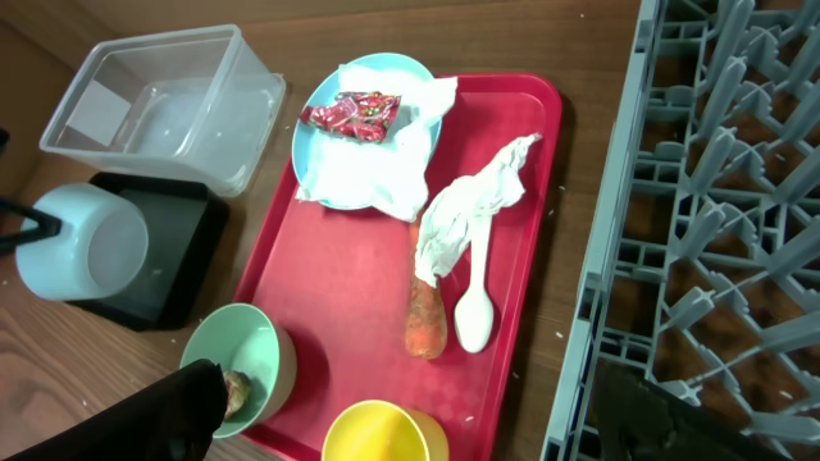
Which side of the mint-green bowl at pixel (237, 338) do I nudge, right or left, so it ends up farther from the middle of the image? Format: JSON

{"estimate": "right"}

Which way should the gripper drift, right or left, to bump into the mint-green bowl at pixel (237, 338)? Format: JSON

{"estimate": "left"}

